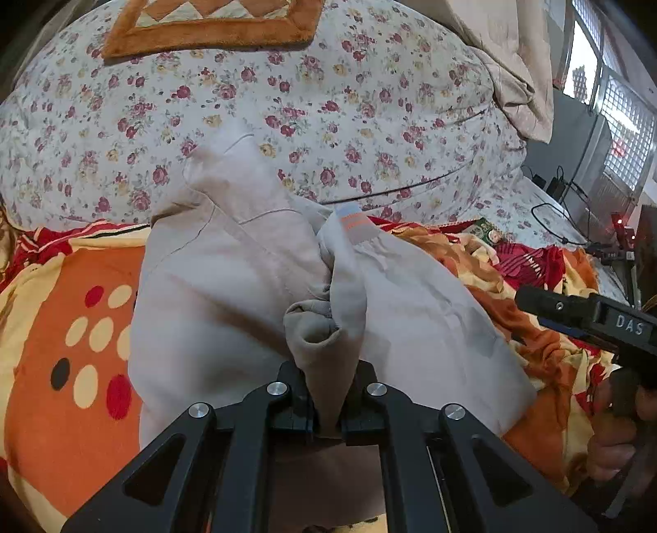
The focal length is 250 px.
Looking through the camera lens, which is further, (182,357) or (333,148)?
(333,148)

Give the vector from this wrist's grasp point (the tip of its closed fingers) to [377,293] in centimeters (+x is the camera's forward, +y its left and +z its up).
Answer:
(6.7, -3.9, 2.0)

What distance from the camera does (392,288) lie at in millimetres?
206

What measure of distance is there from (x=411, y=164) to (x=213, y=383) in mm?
461

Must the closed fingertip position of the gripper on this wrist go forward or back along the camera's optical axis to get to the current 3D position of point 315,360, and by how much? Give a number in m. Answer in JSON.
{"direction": "back", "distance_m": 0.047}

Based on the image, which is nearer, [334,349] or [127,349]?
[334,349]

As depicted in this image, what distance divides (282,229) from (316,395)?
0.088 meters

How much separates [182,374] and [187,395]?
0.036 feet

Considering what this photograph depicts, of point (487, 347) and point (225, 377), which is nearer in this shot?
point (225, 377)

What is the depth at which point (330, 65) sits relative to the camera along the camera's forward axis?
334mm

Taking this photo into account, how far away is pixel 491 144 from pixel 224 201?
65.4 cm

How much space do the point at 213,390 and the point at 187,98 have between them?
0.411m

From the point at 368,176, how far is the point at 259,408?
0.398 metres

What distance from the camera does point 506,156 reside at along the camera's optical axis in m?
0.522

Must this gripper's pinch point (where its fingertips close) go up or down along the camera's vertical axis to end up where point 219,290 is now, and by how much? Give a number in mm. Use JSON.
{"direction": "up", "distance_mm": 26}

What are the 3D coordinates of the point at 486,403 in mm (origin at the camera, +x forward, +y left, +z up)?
(139, -114, -93)

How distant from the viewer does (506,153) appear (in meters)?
0.516

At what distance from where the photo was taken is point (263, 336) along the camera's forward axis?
4.91 inches

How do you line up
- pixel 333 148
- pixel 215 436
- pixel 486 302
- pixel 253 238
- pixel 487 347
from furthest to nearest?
1. pixel 333 148
2. pixel 486 302
3. pixel 487 347
4. pixel 253 238
5. pixel 215 436

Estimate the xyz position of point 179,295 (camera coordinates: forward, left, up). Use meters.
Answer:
(0.127, 0.085, -0.012)

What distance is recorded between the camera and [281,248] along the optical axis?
13.3cm

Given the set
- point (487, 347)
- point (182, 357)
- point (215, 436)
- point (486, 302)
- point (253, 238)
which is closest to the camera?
point (215, 436)

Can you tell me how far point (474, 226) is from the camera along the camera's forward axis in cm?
43.6

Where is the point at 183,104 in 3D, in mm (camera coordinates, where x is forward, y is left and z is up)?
(278, 227, 267)

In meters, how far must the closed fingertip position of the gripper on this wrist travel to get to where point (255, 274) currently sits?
0.052

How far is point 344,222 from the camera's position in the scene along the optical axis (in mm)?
280

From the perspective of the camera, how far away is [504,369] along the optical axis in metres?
0.162
